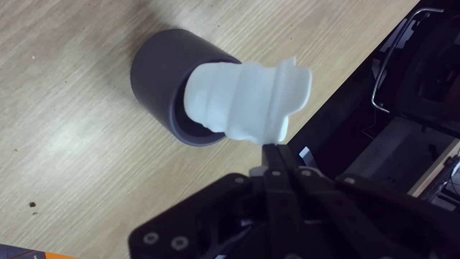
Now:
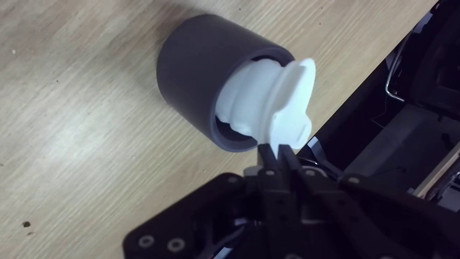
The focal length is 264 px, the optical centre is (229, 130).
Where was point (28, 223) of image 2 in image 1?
[34, 204]
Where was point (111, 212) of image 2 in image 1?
[106, 198]
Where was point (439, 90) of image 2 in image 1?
[421, 102]
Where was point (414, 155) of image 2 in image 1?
[403, 166]
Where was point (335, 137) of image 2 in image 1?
[326, 148]
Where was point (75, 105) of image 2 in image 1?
[79, 102]
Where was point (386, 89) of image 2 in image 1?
[373, 101]
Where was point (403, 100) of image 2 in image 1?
[388, 112]
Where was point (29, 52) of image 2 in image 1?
[44, 58]
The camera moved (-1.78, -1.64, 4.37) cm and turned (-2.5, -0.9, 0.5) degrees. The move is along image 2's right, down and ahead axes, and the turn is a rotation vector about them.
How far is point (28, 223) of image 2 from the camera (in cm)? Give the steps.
In image 1: (34, 204)
Lens distortion: small
Without the rotation = (34, 204) rotated by (2.5, 0.9, -0.5) degrees = (43, 193)
Disparity in y = 193 - 223 = -30 px
Pixels from centre = 193 - 130 = 63 px
Depth = (focal length · move down - pixels from centre · move ahead) / disparity = (264 · (-1.64) - 63 · 4.37) / (-30) = (-432.96 - 275.31) / (-30) = -708.27 / (-30) = 23.6 cm
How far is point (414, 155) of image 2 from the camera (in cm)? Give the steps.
In image 1: (403, 166)
Lens distortion: small
Without the rotation = (403, 166) rotated by (2.5, 0.9, -0.5) degrees = (408, 153)
Disparity in x = 408 - 414 = -6 px, too small to triangulate
Depth ≈ 229.7 cm
